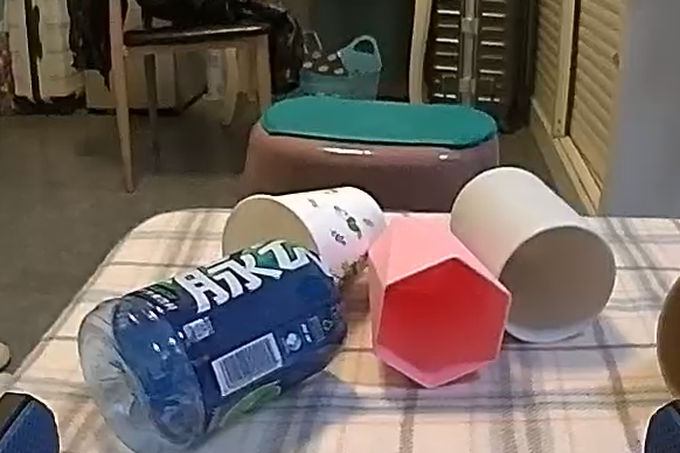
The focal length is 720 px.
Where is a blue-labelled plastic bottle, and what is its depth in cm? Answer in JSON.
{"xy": [185, 355], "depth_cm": 27.2}
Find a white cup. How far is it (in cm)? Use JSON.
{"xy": [535, 244], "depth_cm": 35.6}
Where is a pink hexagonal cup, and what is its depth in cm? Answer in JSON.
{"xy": [437, 307], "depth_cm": 33.2}
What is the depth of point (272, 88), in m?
1.92
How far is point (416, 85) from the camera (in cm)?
249.1
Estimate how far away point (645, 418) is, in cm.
31.0
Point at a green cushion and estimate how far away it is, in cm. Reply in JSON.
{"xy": [386, 123], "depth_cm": 93.9}
